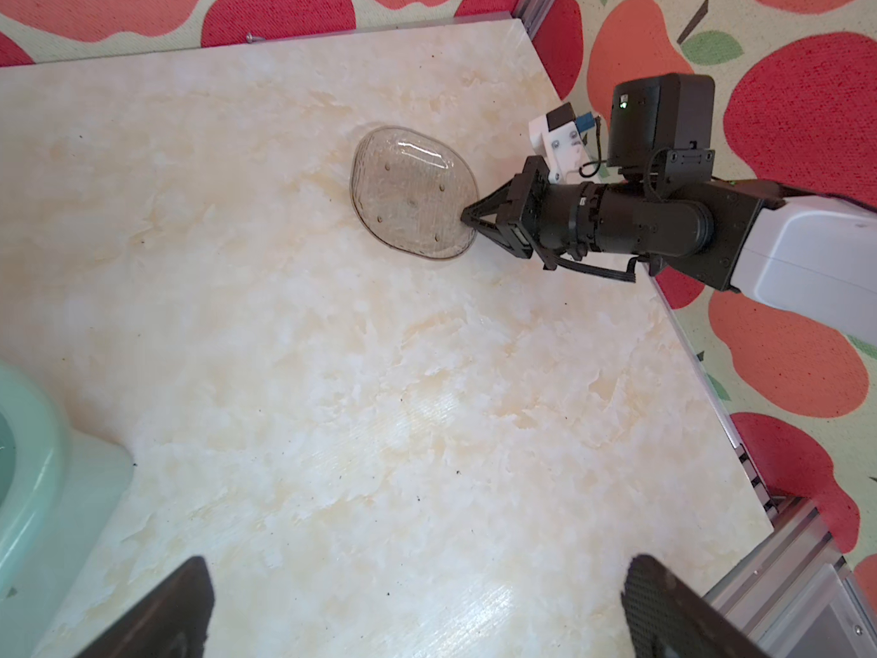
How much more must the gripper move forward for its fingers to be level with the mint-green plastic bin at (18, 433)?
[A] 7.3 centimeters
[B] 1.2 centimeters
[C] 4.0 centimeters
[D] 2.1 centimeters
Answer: [A]
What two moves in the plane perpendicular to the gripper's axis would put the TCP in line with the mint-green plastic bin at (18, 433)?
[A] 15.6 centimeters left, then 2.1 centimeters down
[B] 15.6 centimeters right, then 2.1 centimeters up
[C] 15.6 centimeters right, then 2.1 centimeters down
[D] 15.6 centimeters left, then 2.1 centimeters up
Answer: [A]
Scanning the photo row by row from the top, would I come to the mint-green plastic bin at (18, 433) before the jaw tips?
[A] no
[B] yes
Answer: [B]
